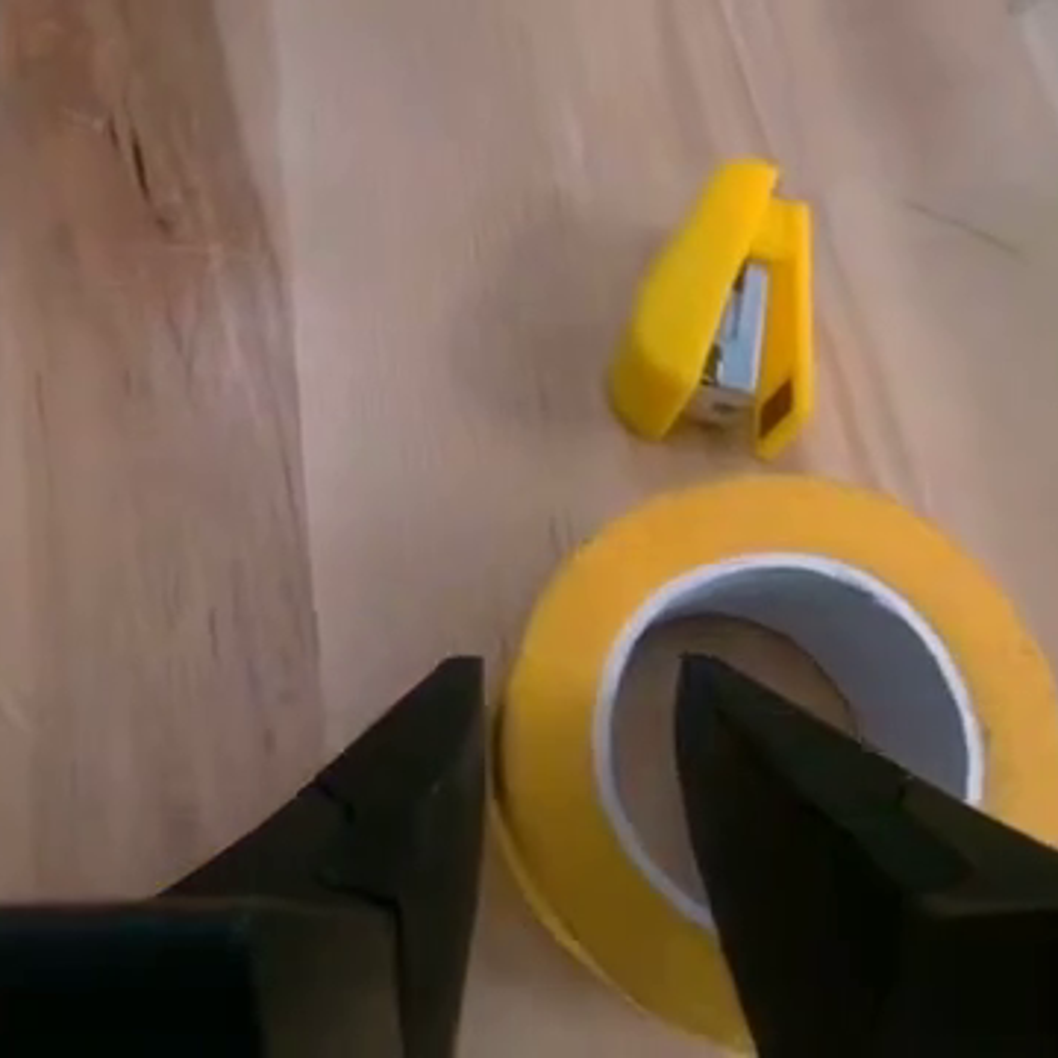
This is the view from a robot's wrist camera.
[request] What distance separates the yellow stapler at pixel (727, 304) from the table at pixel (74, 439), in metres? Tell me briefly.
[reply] About 0.090m, straight-line.
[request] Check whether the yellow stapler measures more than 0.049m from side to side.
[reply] no
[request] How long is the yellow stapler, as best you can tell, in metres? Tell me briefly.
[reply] Around 0.038m, longest side.
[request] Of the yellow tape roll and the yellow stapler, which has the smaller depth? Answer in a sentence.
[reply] The nearer one is the yellow tape roll.
